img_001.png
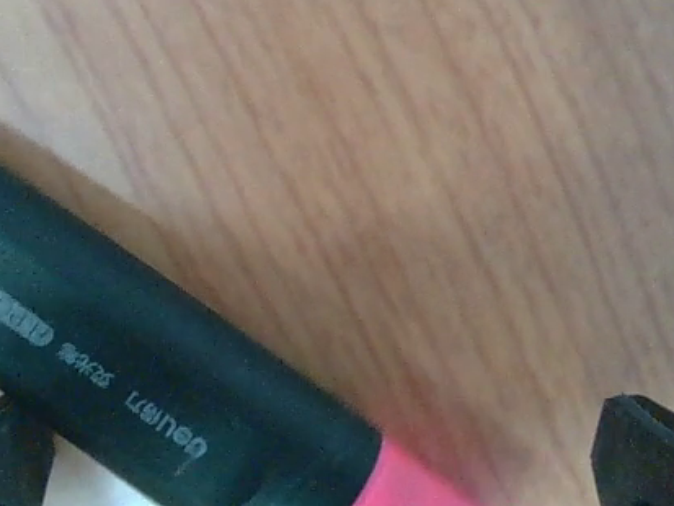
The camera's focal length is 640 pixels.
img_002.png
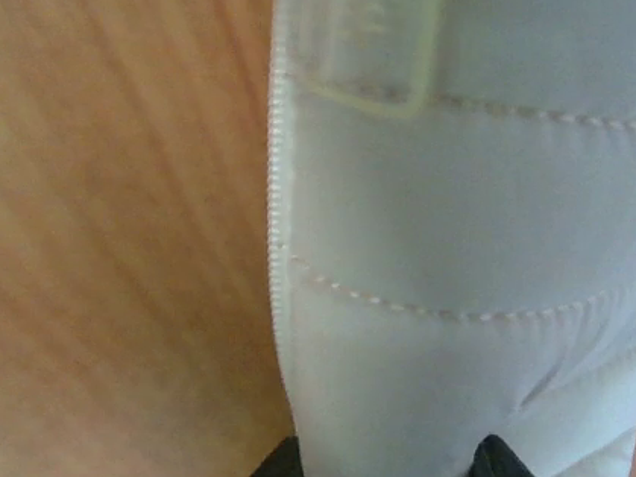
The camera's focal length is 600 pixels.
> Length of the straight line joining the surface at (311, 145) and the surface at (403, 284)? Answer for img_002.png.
24 millimeters
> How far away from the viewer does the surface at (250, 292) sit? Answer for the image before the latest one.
96 millimeters
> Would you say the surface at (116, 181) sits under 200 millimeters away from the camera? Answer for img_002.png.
yes
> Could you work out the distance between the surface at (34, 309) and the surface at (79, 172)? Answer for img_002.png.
21 millimeters
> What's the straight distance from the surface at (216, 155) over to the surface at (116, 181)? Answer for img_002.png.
15 millimeters
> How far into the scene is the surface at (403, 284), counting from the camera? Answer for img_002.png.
89 millimeters
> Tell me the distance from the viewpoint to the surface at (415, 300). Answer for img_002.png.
89 millimeters
